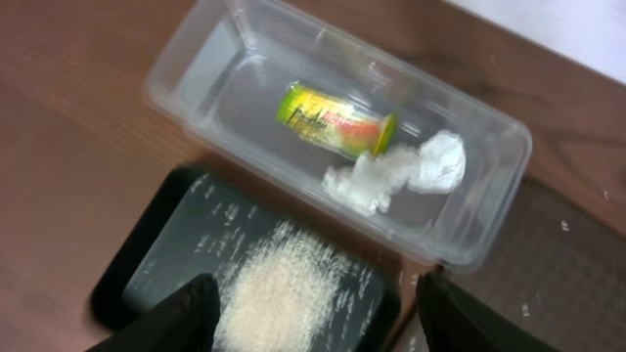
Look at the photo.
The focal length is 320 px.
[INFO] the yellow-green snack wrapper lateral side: right
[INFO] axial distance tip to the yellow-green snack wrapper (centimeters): 28.6
